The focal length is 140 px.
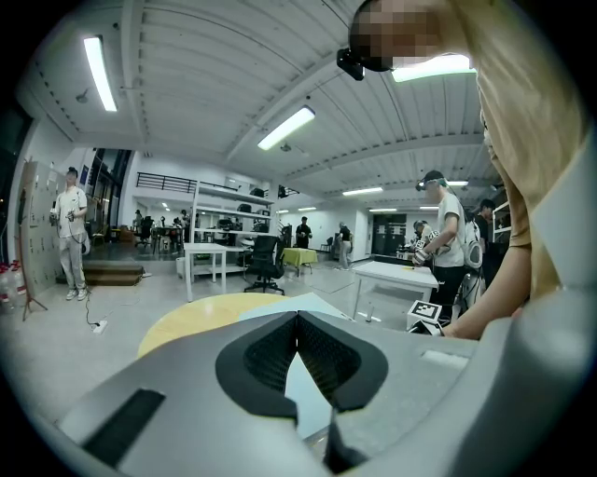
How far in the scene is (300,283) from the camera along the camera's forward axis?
3.127 metres

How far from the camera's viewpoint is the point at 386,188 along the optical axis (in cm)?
425.4

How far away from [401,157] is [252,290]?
4.378 m

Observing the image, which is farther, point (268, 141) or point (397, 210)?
point (397, 210)

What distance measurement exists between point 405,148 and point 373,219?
13.528ft

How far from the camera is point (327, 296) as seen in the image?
250.4cm

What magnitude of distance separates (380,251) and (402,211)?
1.956m

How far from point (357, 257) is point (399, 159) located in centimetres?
410.9

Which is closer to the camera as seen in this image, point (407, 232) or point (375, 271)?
point (375, 271)

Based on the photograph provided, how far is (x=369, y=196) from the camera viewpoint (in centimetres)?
529.2

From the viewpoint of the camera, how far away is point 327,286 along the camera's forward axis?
3.082 meters

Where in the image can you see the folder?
(308, 396)

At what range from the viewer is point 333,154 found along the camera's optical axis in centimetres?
308.1

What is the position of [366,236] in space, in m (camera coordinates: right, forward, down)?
(2.926, 5.952, -0.039)

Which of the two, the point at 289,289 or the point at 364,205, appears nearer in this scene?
the point at 289,289

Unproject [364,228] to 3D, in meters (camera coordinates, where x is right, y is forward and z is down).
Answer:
(2.769, 5.809, -0.362)

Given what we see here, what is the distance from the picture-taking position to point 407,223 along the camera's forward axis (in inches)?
202.47

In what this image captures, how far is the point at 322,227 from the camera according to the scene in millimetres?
6260
